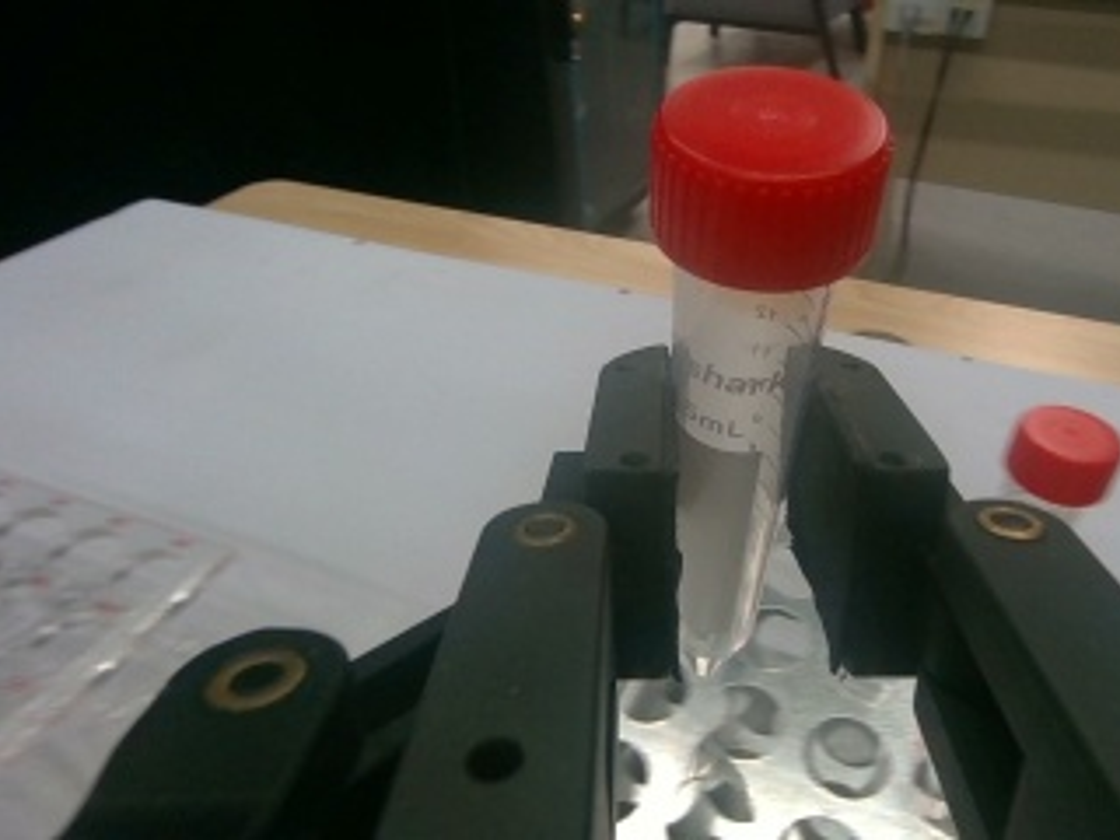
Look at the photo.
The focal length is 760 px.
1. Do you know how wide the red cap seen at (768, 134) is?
21 mm
